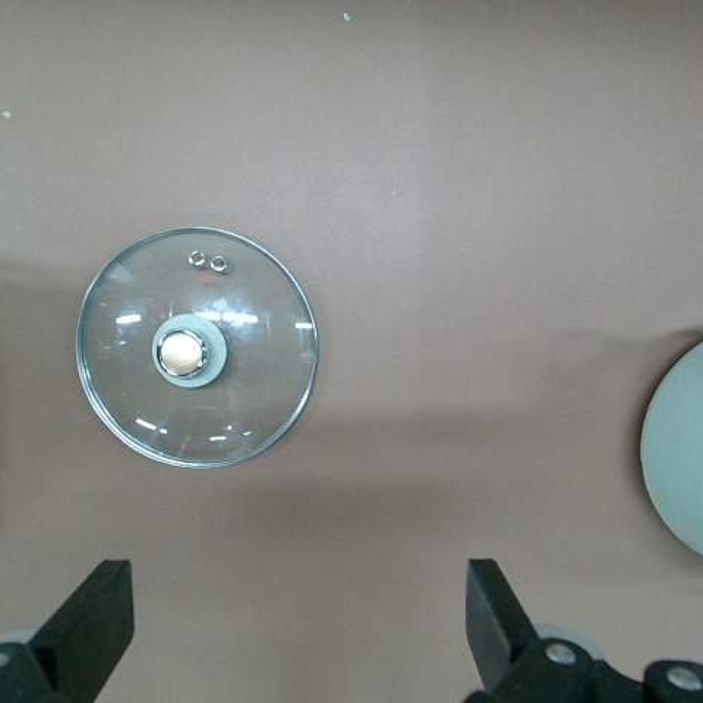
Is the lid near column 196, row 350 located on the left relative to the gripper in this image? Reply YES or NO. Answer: YES
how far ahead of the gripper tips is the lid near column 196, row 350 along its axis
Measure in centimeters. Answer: About 34 centimeters.
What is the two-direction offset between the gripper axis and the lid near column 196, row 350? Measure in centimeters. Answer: 11 centimeters left / 4 centimeters up.
